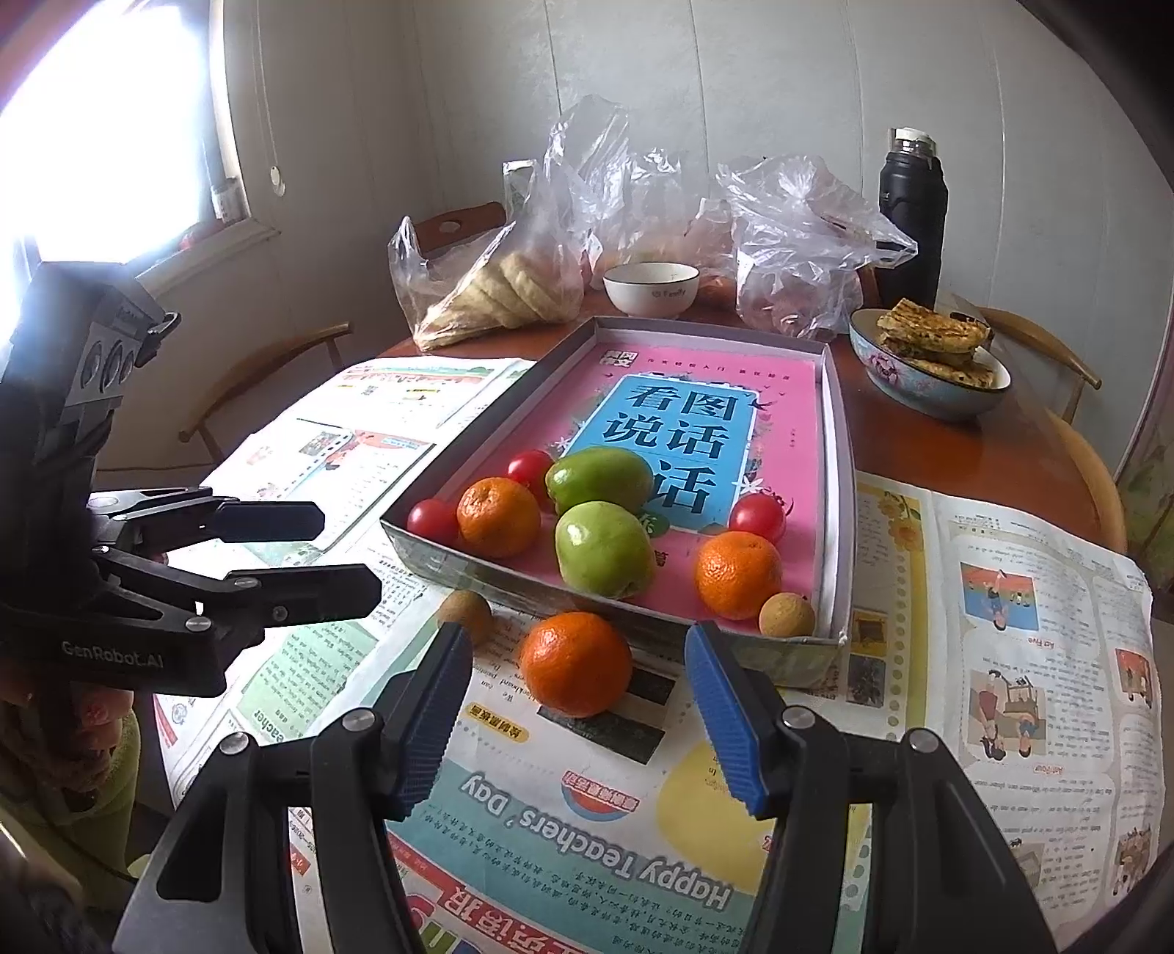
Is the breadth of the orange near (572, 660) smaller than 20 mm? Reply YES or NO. NO
